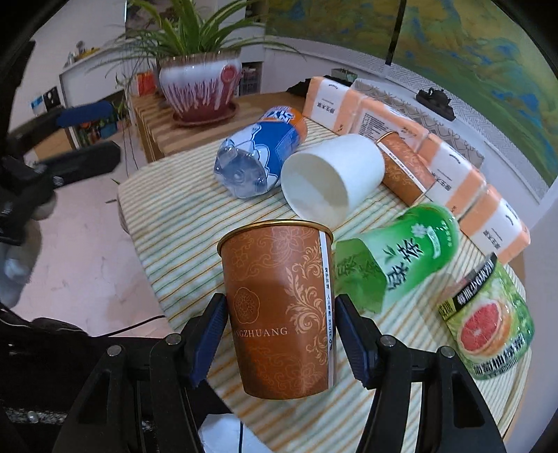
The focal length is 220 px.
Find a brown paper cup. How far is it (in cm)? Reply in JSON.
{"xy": [279, 300], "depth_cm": 9.3}
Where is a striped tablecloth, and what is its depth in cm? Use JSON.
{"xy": [195, 223], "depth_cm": 19.6}
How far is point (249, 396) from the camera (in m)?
0.119
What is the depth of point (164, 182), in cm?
22.5
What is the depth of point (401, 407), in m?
0.040
